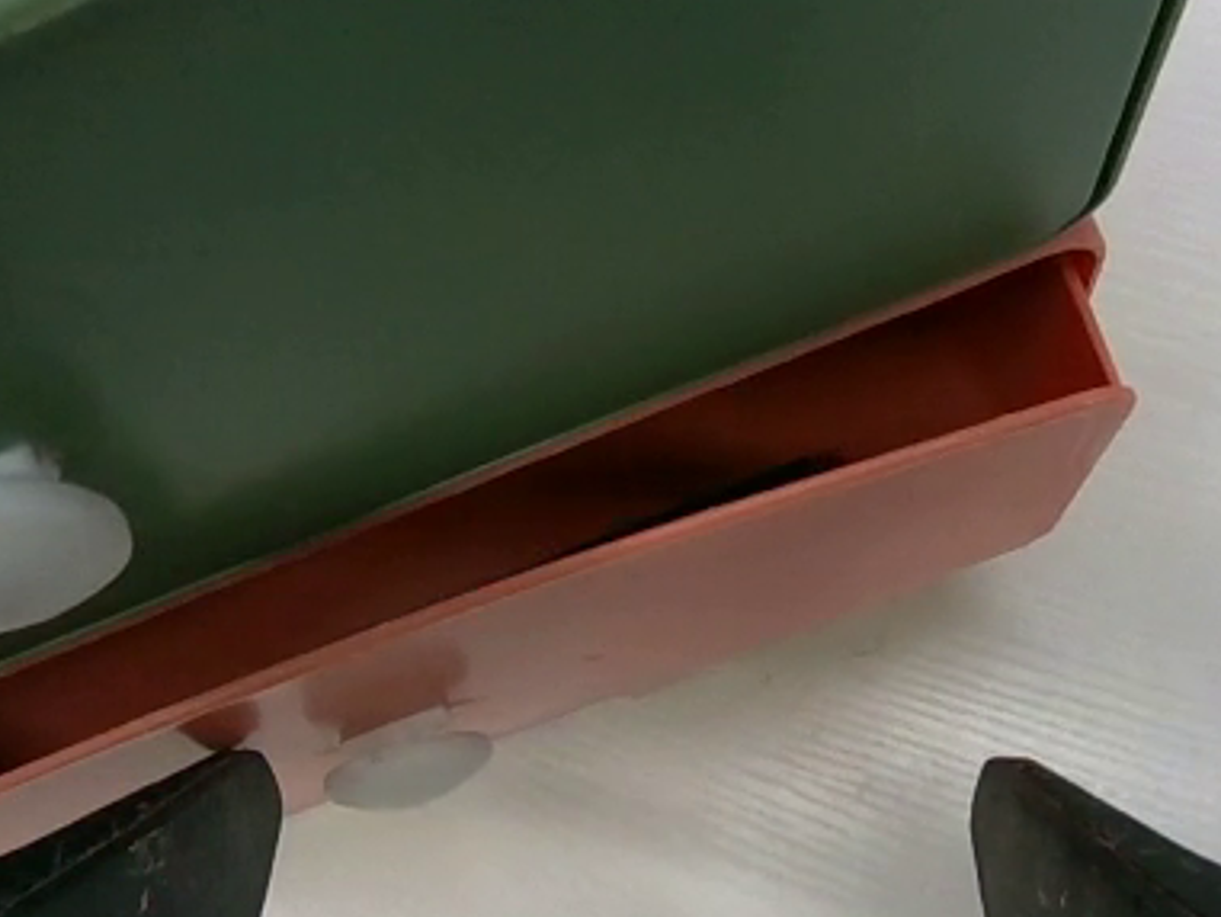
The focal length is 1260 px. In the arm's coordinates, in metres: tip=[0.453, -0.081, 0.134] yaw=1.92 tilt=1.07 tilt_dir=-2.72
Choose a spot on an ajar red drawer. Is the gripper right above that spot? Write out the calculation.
Ajar red drawer: pixel (716, 540)
Going straight down, the gripper lands at: (720, 822)
Offset right in the picture ≈ 0.013 m
Offset up in the picture ≈ 0.025 m
Picture right, in the arm's axes = (cos(yaw), sin(yaw)) = (cos(1.92), sin(1.92)) = (-0.342, 0.940)
Picture up, in the arm's axes = (-sin(yaw), cos(yaw)) = (-0.940, -0.342)
Move = offset right × picture right + offset up × picture up = 0.013 × (-0.342, 0.940) + 0.025 × (-0.940, -0.342) = (-0.028, 0.004) m
Goal = tip + move = (0.453, -0.081) + (-0.028, 0.004) = (0.425, -0.077) m
Length of the move = √((-0.028)² + 0.004²) = 0.028 m
Lined up (within 0.02 m)? 0.028 ≥ 0.02, so no
